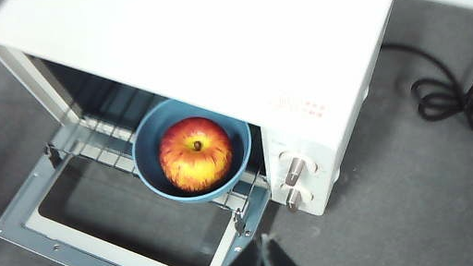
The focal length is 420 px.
required jaw opening for the apple (cm) = 7.1
